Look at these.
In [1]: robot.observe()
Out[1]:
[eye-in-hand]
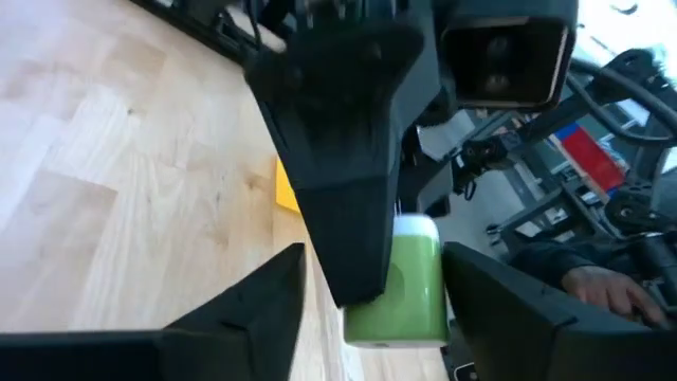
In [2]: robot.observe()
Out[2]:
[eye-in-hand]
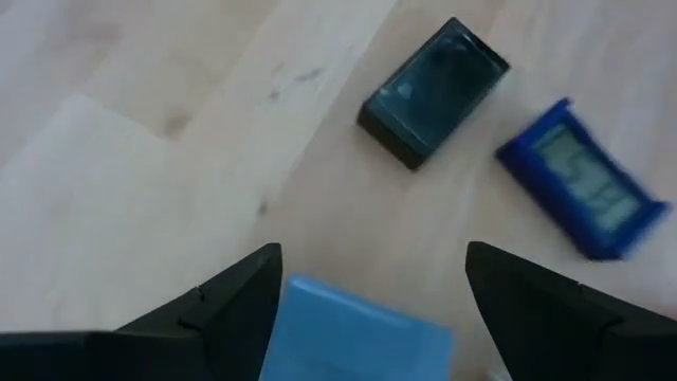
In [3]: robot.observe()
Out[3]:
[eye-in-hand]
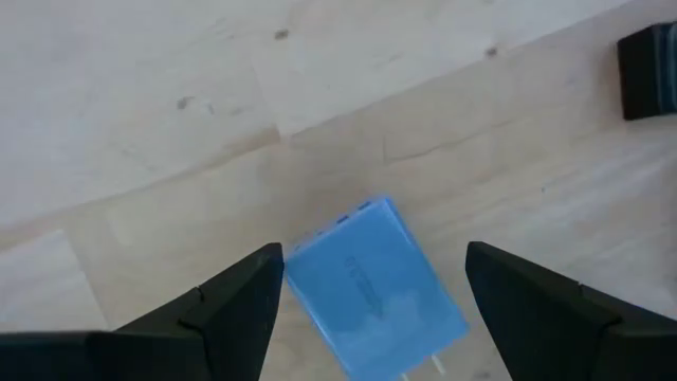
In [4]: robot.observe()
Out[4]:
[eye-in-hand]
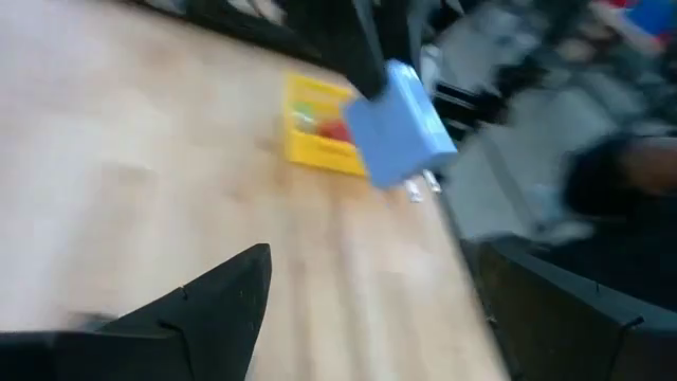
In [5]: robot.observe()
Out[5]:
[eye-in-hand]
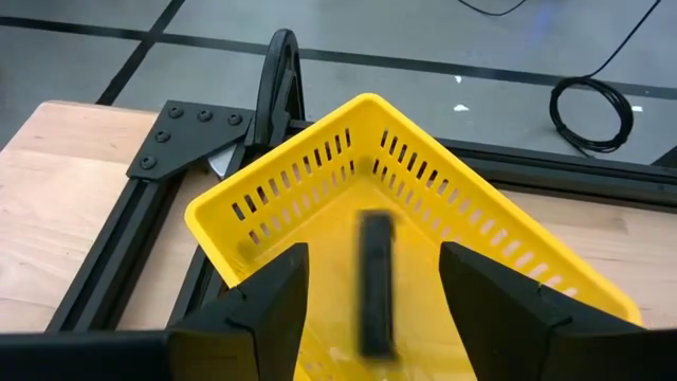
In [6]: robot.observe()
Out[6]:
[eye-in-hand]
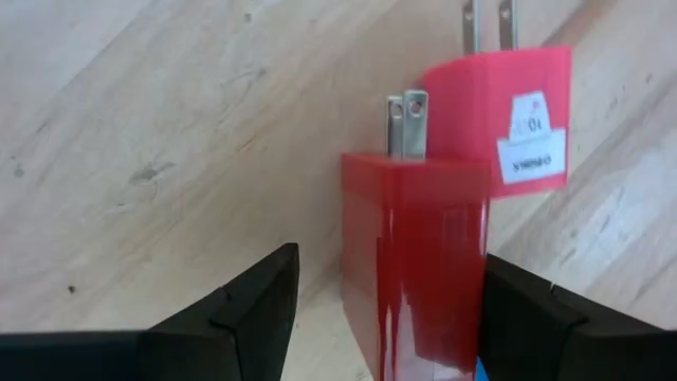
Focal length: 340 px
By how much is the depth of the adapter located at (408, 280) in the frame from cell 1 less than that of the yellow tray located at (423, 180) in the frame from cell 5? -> 86 mm.
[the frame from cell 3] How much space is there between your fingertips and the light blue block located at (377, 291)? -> Roughly 12 mm.
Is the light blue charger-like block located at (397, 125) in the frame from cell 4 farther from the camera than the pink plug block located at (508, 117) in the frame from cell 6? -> Yes.
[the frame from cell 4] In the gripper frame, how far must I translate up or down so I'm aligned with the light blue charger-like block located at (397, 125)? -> 28 mm up.
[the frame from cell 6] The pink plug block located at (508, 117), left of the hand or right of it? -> Right.
